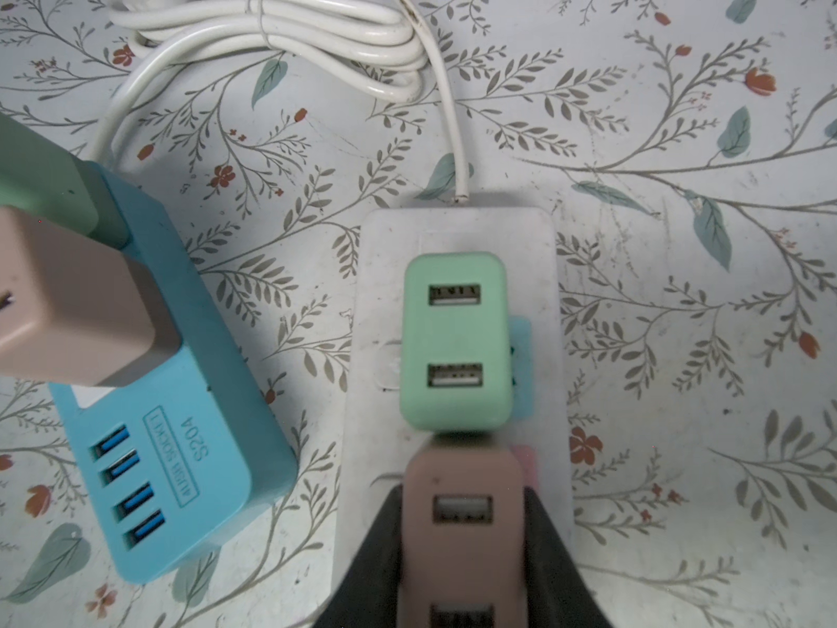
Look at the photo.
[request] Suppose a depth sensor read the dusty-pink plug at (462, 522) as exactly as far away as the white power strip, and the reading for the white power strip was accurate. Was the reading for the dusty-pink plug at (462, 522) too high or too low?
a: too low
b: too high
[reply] b
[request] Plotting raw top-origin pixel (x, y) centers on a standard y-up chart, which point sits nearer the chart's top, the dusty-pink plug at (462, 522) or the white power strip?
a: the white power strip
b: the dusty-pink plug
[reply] b
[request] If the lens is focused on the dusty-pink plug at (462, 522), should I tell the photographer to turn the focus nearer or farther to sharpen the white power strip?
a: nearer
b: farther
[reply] b
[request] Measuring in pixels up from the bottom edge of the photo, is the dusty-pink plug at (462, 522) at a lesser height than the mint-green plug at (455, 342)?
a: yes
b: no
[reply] a
